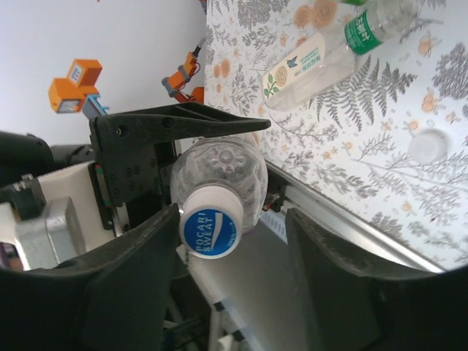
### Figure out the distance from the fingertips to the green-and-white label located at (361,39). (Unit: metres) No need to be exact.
0.27 metres

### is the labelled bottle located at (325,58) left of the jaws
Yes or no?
No

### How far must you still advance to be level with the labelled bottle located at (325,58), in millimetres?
238 millimetres

